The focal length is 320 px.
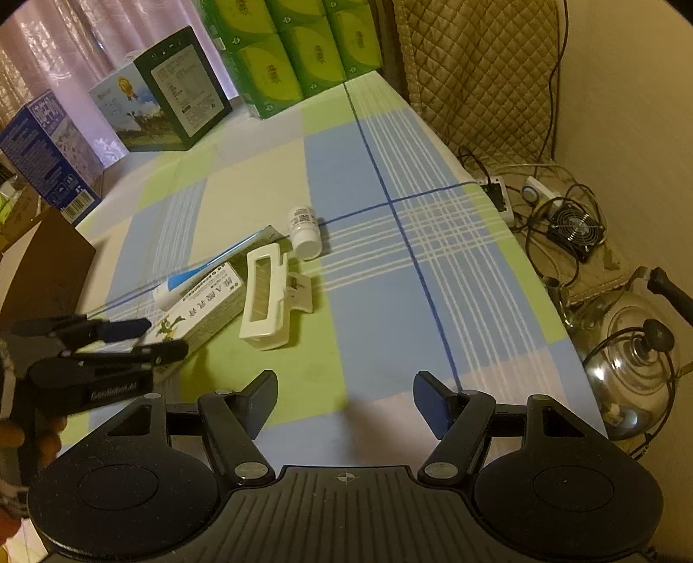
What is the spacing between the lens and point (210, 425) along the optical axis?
7.4cm

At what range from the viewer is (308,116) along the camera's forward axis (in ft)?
1.400

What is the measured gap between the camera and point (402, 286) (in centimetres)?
25.6

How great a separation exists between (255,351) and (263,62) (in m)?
0.420

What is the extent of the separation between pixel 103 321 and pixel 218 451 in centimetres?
24.2

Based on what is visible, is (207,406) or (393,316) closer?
(207,406)

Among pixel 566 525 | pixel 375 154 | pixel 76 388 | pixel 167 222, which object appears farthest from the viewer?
pixel 167 222

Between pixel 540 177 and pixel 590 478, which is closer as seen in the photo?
pixel 590 478

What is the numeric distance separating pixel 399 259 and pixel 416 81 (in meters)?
0.482

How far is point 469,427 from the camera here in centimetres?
7.3

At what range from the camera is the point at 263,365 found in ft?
0.819

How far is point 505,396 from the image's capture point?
194 millimetres

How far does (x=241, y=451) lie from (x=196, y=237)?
340mm

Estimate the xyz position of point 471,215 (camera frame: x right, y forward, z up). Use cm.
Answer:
(11.6, 27.6, 7.7)

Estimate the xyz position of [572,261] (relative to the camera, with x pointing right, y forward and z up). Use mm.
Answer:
(470, 548, 79)

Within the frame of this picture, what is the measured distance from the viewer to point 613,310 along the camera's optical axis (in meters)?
0.333

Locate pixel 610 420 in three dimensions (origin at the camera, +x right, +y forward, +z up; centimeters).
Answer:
(33.4, 28.3, -15.2)

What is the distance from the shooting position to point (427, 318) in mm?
237

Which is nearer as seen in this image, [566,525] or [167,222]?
[566,525]

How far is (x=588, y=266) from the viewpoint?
53.3 cm

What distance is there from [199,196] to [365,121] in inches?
9.63

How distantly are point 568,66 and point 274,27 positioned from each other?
2.120 feet

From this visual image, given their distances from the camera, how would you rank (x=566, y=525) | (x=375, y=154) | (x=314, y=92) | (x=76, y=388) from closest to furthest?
(x=566, y=525) < (x=76, y=388) < (x=375, y=154) < (x=314, y=92)
